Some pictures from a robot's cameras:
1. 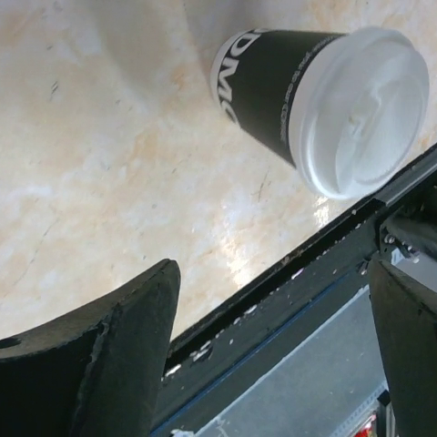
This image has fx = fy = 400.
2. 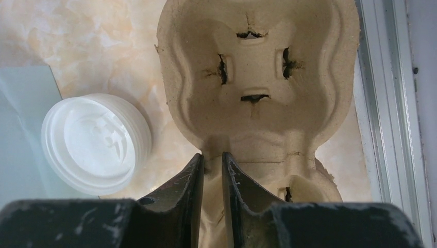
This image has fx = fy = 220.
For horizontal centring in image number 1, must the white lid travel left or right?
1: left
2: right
1
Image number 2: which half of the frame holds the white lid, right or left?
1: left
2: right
1
